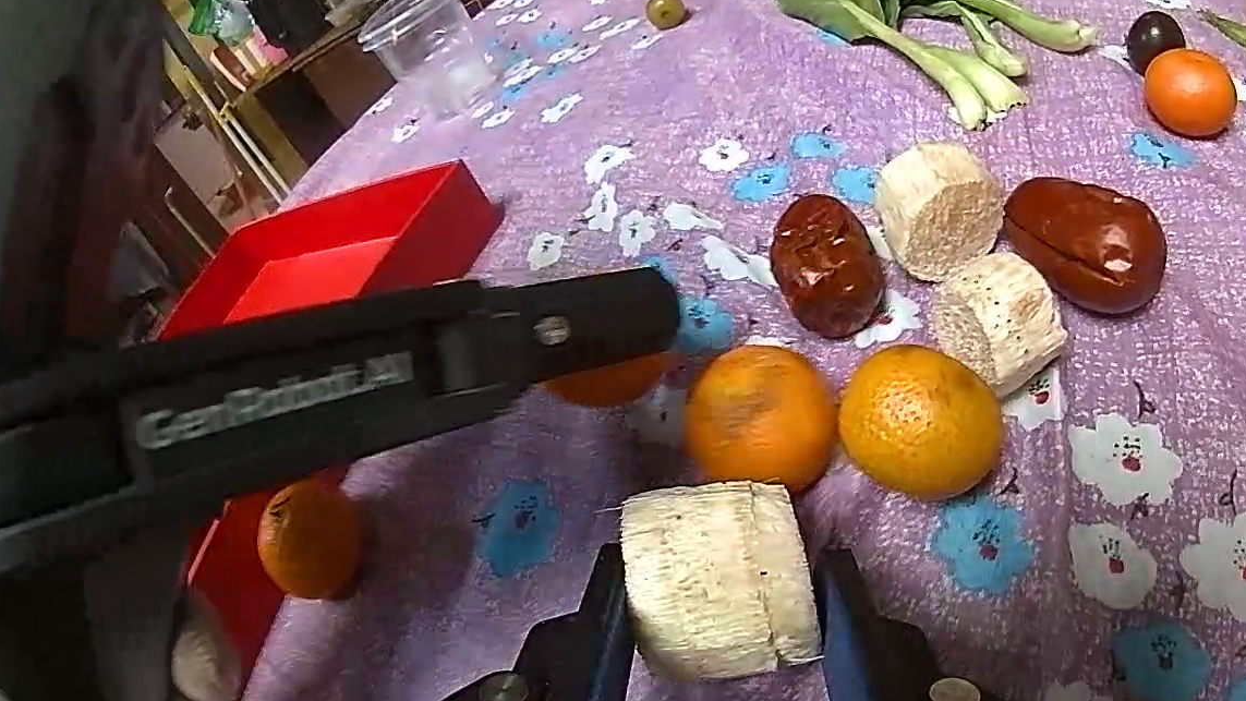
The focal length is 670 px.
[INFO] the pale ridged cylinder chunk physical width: 0.032 m.
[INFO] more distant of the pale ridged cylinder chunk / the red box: The red box.
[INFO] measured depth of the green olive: 0.348 m.
